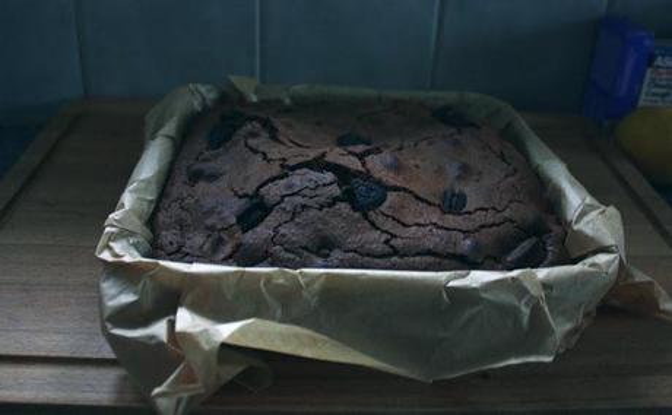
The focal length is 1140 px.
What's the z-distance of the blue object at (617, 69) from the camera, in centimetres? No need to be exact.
77 centimetres
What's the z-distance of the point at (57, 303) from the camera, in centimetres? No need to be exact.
62 centimetres
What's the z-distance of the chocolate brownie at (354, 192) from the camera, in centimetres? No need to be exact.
63 centimetres
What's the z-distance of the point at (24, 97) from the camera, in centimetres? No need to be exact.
80 centimetres
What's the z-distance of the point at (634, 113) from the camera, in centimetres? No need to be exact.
77 centimetres
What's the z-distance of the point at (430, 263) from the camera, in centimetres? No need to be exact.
60 centimetres
